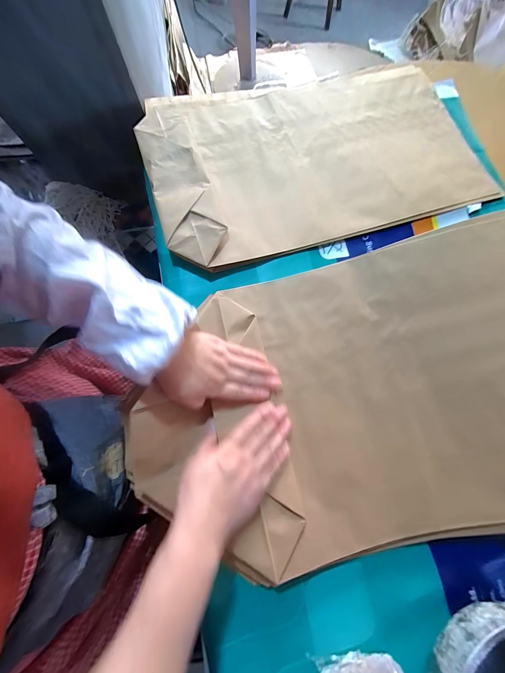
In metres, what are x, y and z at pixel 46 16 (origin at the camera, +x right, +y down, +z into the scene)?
(-0.307, -0.478, 0.368)

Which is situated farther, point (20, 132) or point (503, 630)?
point (20, 132)

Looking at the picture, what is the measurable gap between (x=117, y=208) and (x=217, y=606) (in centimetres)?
76.5

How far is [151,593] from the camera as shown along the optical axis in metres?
0.23

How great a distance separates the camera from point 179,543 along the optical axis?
0.812 feet

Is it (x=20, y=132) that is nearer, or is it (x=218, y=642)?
(x=218, y=642)

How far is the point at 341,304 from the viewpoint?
35.8 centimetres

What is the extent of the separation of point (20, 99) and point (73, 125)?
8.0cm

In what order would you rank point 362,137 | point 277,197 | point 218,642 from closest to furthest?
point 218,642 → point 277,197 → point 362,137

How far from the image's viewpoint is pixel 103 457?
311mm

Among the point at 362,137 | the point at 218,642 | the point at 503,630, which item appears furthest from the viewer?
the point at 362,137

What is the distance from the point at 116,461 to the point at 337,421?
290 millimetres

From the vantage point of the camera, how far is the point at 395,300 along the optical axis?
344 mm

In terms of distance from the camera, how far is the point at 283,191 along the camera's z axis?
43.9 cm

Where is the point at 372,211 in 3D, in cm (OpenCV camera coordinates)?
(21.6, -22.6, 44.4)

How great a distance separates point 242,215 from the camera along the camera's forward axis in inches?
16.85

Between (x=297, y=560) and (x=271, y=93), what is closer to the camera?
(x=297, y=560)

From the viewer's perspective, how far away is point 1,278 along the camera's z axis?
0.24 metres

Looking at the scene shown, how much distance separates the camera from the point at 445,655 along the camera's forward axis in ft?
0.91

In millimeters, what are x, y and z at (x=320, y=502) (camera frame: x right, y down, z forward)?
(84, 202, 315)

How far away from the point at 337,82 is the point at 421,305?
530 mm

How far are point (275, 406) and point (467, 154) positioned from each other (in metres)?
0.61

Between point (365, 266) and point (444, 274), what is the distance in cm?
10.0
